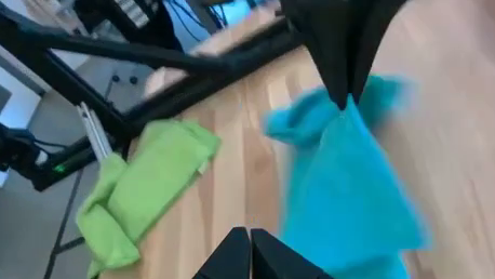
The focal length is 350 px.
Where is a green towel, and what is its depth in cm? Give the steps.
Location: (136, 189)
Edges: (91, 249), (183, 122)
Apparent span = sqrt((183 - 91)**2 + (249 - 122)**2) = 157 px
Real span ~ 21.9 cm
Depth = focal length * real span / apparent span = 350 * 21.9 / 157 = 48.8 cm
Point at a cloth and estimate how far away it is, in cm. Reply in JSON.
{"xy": [352, 223], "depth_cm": 24.0}
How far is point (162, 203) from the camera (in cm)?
46.8
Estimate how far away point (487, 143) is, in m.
0.276
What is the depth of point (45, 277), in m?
2.153
